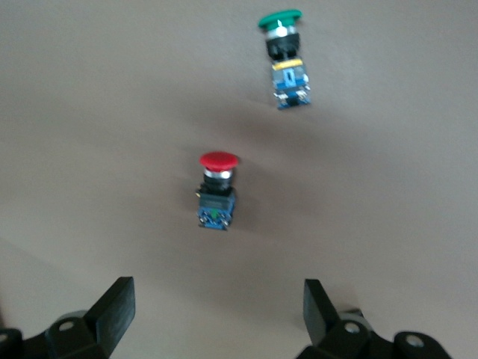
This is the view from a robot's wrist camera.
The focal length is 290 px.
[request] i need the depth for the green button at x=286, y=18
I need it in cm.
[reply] 23.8 centimeters
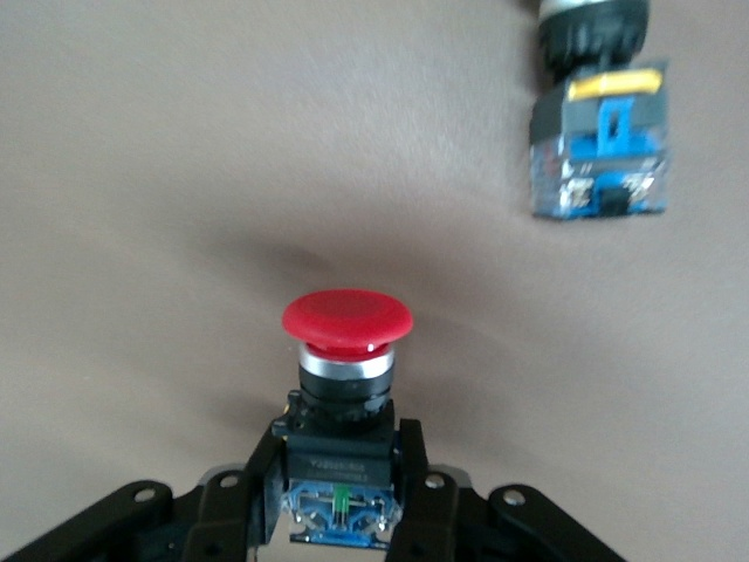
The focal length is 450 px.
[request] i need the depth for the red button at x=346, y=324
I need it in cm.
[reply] 12.8 centimeters
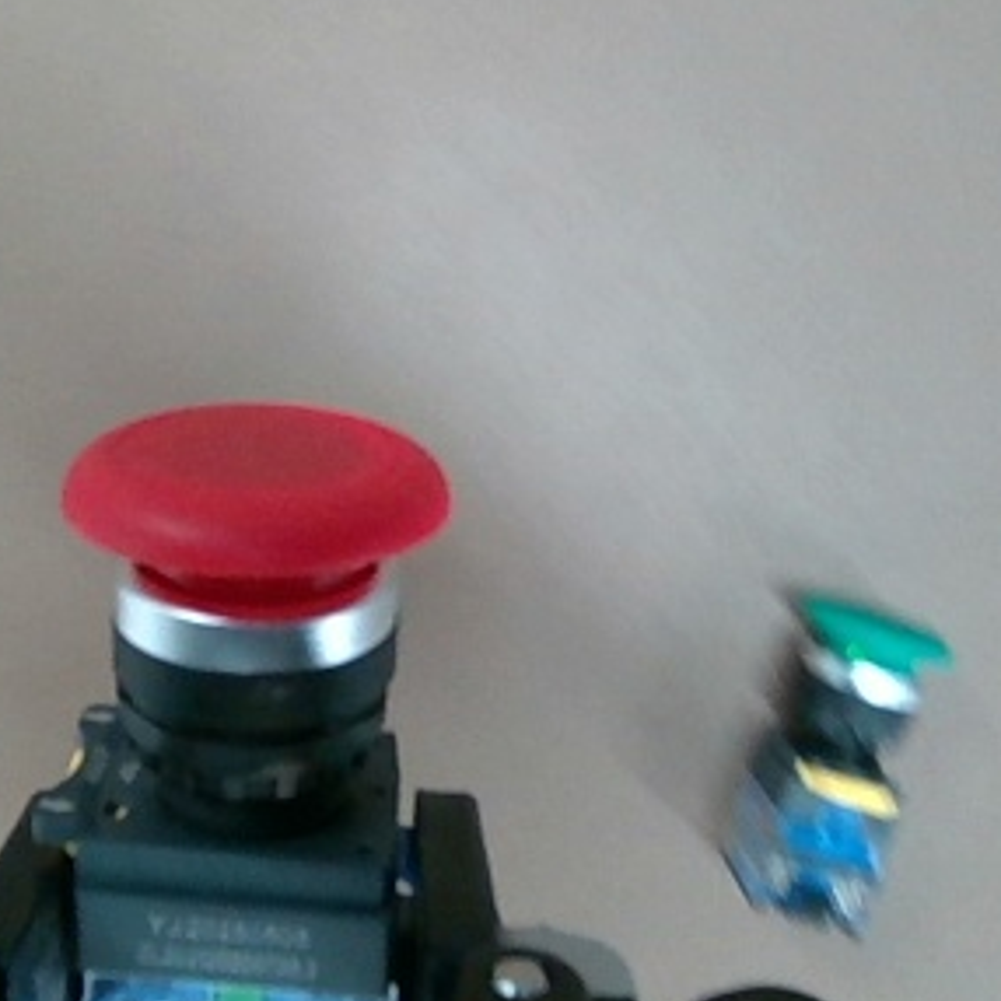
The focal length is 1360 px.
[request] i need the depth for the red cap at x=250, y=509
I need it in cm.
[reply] 12.8 centimeters
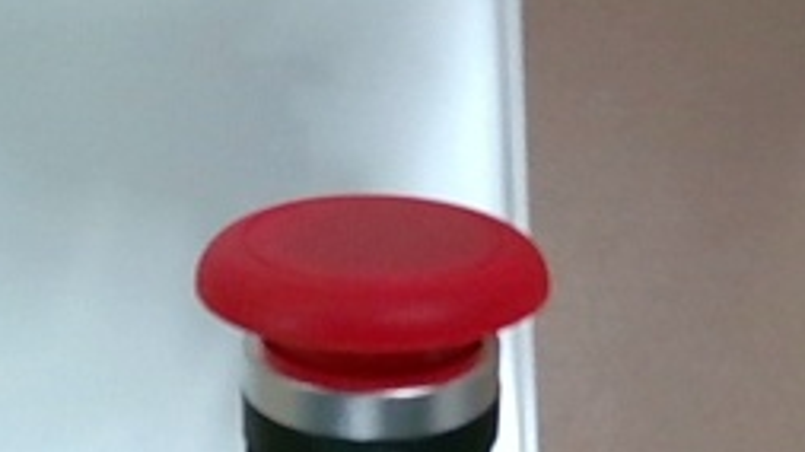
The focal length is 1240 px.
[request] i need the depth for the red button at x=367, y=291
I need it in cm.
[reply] 13.0 centimeters
